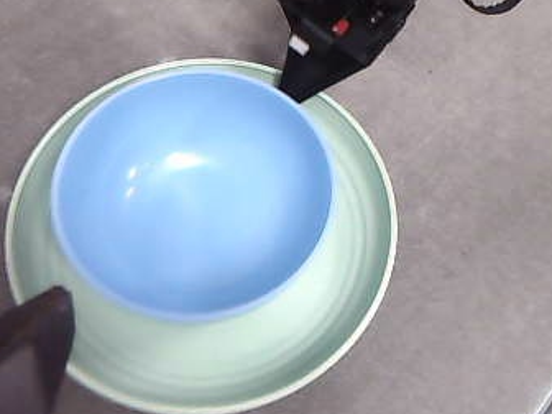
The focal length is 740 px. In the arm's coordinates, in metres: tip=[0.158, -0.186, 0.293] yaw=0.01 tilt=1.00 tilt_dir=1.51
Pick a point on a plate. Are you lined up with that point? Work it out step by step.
Plate: at (357, 253)
Going straight down, the gripper lands: below the picture
Error right in the picture ≈ 0.028 m
Error up in the picture ≈ 0.135 m
Picture right, in the arm's axes = (cos(yaw), sin(yaw)) = (cos(0.01), sin(0.01)) = (1.000, 0.010)
Picture up, in the arm's axes = (-sin(yaw), cos(yaw)) = (-0.010, 1.000)
Move = error right × picture right + error up × picture up = 0.028 × (1.000, 0.010) + 0.135 × (-0.010, 1.000) = (0.027, 0.135) m
Target = tip + move = (0.158, -0.186) + (0.027, 0.135) = (0.185, -0.051) m
Distance to move = √(0.027² + 0.135²) = 0.138 m
Lined up (within 0.02 m)? 0.138 ≥ 0.02, so no
